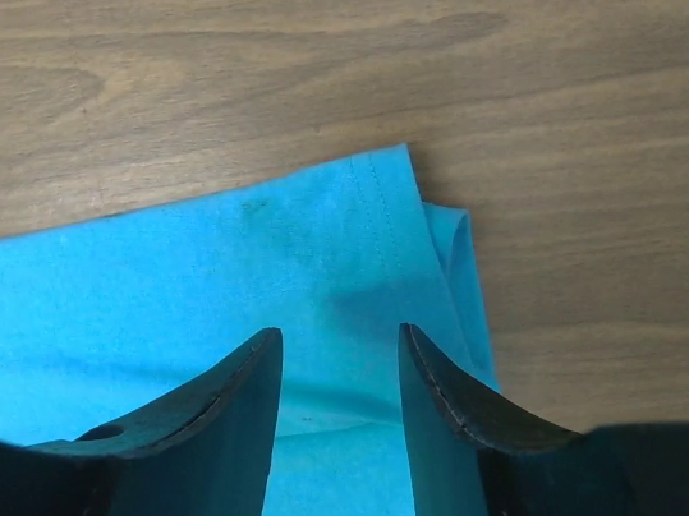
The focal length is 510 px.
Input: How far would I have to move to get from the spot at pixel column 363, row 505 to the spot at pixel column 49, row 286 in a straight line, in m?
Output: About 0.147 metres apart.
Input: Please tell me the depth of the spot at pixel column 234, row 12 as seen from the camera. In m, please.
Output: 0.169 metres or so.
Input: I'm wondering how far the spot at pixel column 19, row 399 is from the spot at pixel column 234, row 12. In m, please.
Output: 0.168 metres or so.
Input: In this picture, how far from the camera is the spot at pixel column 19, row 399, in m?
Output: I'd say 0.199 metres.
